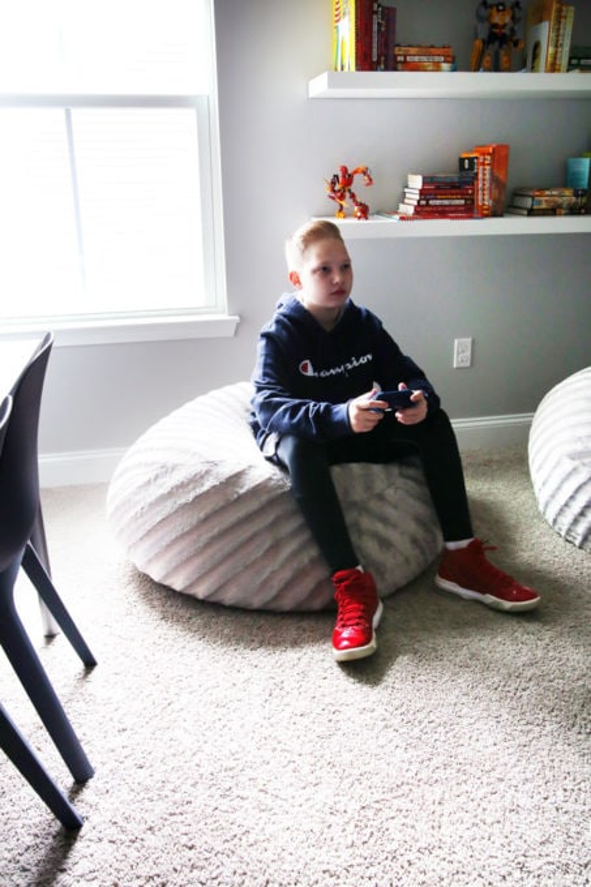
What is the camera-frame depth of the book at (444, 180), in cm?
257.2
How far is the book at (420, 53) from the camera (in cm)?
244.5
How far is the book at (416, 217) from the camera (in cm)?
258.0
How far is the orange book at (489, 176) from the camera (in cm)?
260.9
